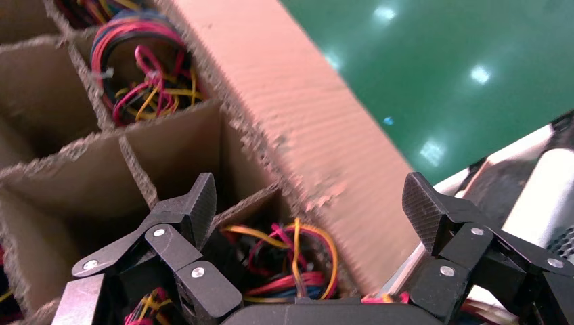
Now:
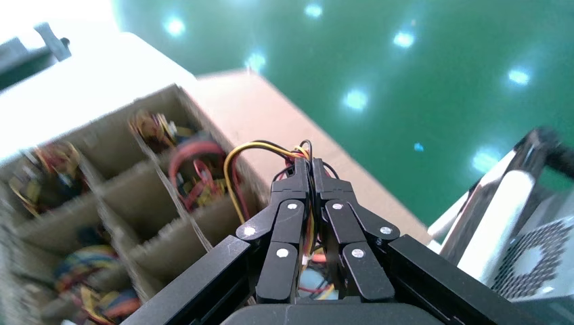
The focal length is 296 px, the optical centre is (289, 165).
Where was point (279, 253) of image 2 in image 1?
on the gripper
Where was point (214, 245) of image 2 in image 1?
[153, 182]
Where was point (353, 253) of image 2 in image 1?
on the gripper
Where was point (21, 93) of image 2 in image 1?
out of view
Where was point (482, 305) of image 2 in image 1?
on the gripper
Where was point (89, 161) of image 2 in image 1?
out of view
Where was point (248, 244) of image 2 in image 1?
on the gripper
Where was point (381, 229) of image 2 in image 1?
on the gripper
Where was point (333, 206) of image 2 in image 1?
on the gripper
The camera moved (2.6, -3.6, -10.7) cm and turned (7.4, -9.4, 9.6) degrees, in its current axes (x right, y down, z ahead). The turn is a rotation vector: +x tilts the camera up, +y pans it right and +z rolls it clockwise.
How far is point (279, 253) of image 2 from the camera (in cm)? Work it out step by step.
Same point in image 1: it moves with the camera, so can't triangulate
Depth ≈ 9.0 cm
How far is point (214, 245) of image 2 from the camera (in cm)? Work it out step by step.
Same point in image 1: (153, 182)
Lens distortion: small
With the camera's turn undone = (153, 182) rotated by (-7.4, 9.4, -9.6) degrees = (214, 236)
Shift in y = 236 - 245 = -9 px, too small to triangulate
Depth ≈ 36.1 cm
